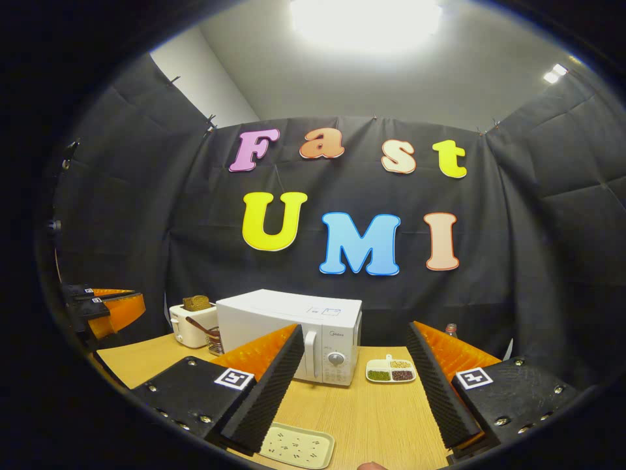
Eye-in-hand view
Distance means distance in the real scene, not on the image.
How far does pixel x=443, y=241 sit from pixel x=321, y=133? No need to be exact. about 91 centimeters
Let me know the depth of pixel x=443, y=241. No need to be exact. about 81 centimeters
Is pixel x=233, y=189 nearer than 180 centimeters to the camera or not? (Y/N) Y
